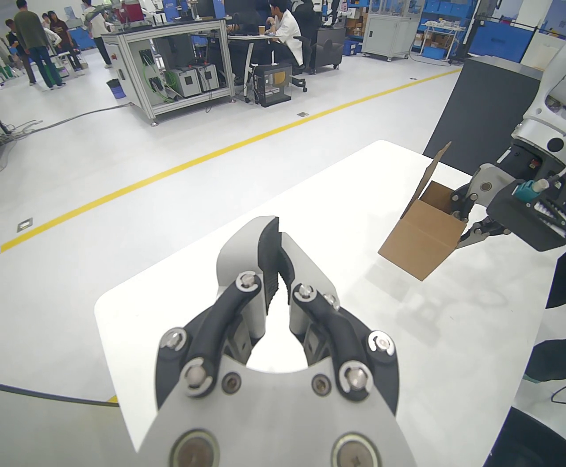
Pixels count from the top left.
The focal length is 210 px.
Input: More than 0.7 m between the camera and the carton at 419,239?
a: No
b: Yes
Output: a
Input: Estimate the distance from the camera to pixel 348,35.
a: 3.24 m
b: 5.41 m
c: 9.02 m
d: 1.94 m
Output: b
Input: Pixel 415,52 is how far from the camera?
a: 24.11 m
b: 11.40 m
c: 50.99 m
d: 5.39 m
Output: d
